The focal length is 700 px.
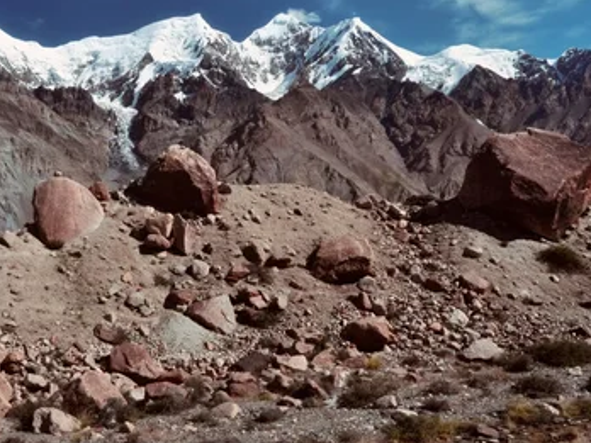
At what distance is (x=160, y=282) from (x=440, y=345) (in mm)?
7505

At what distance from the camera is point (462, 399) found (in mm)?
14490

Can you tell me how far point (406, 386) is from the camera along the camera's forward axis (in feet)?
50.7

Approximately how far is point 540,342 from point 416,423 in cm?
719

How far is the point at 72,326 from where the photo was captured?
16772 millimetres

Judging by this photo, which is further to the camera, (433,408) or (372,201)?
(372,201)

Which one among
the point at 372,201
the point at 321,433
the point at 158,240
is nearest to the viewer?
the point at 321,433

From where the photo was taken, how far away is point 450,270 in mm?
21117

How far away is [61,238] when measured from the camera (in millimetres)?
19462

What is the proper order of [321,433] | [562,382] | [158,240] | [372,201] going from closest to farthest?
[321,433]
[562,382]
[158,240]
[372,201]

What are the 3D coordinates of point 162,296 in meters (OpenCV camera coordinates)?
(-3.59, 2.02, 18.60)

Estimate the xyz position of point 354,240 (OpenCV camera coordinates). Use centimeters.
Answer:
(170, 55, 2095)

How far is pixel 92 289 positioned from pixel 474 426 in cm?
1012

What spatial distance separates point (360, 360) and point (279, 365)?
2.03 meters

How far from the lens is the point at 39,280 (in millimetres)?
17977

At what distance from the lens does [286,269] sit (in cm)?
2037

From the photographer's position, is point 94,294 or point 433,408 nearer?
point 433,408

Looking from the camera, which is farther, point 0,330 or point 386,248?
point 386,248

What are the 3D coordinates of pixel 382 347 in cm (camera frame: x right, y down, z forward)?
(216, 315, 1798)

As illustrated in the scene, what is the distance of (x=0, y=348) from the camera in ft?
50.1

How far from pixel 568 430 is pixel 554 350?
16.6ft

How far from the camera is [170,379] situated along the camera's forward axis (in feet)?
50.4

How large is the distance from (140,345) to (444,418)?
278 inches
